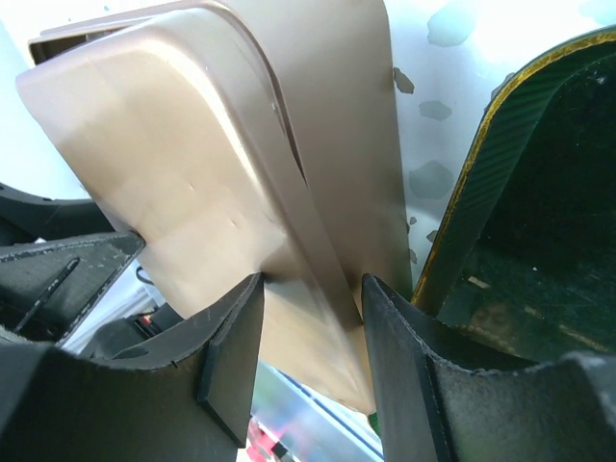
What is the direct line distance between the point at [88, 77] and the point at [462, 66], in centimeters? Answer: About 12.1 centimeters.
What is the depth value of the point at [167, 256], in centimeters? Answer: Its depth is about 20.9 centimeters.
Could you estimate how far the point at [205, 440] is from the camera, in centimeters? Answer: The point at [205, 440] sits about 7.4 centimeters away.
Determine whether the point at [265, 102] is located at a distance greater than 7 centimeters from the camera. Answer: Yes
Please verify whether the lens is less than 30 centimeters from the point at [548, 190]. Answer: Yes
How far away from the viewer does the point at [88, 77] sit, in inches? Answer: 4.9 inches.
